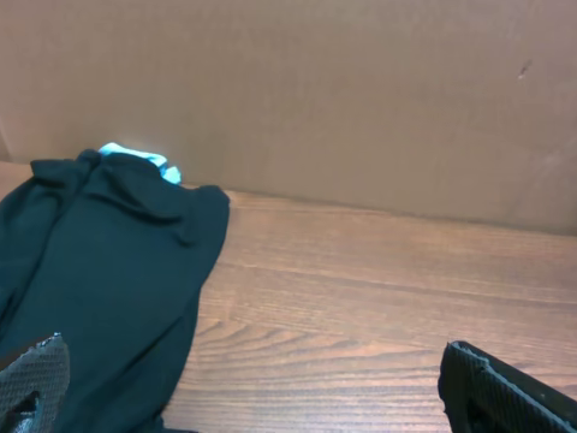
1. Need depth of the point at column 196, row 310 from the camera. Give it in mm.
415 mm
2. Please tell me the depth of the point at column 75, row 271 as seen from the camera. Give it in mm.
419 mm
3. Camera distance of the point at column 474, row 290, in mm?
517 mm
4. Please determine how far apart the point at column 474, row 290 and the point at column 442, row 221 are. Give it in mm.
144 mm
5. Need depth of the point at column 13, row 314 from the camera. Give it in mm.
358 mm
6. Find the depth of the point at column 442, row 221. Give it in mm.
633 mm
7. What's the z-distance of the point at column 510, row 138 from the camera, in mm?
546 mm
